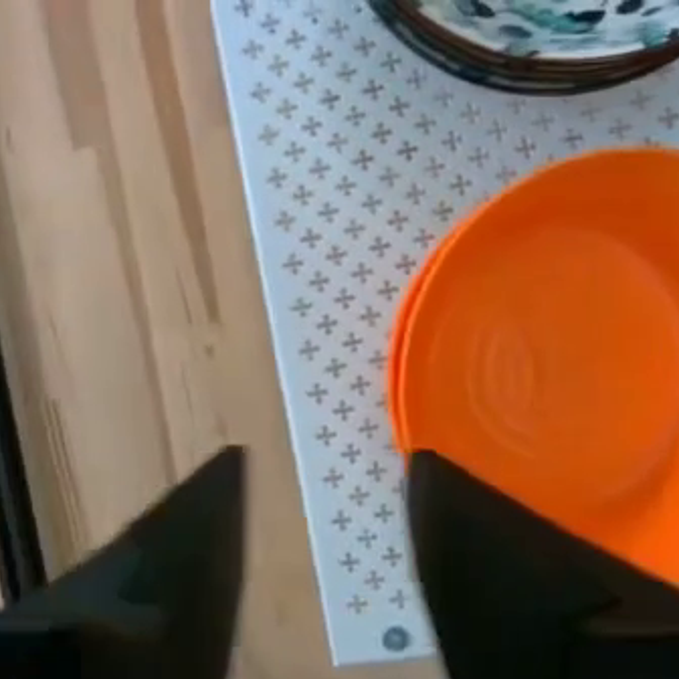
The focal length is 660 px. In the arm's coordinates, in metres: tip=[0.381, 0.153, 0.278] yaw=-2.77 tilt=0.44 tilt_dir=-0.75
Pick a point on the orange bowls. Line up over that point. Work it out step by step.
Orange bowls: at (629, 346)
Where the gripper would land: (381, 437)
Gap right in the image ≈ 0.079 m
Gap up in the image ≈ 0.029 m
Image right, in the arm's axes = (cos(yaw), sin(yaw)) = (cos(-2.77), sin(-2.77)) = (-0.932, -0.363)
Image up, in the arm's axes = (-sin(yaw), cos(yaw)) = (0.363, -0.932)
Move = gap right × image right + gap up × image up = 0.079 × (-0.932, -0.363) + 0.029 × (0.363, -0.932) = (-0.063, -0.056) m
New position = tip + move = (0.381, 0.153) + (-0.063, -0.056) = (0.318, 0.097) m
Length of the move = √((-0.063)² + (-0.056)²) = 0.084 m
Lined up before moving (within 0.02 m)? 0.084 ≥ 0.02, so no
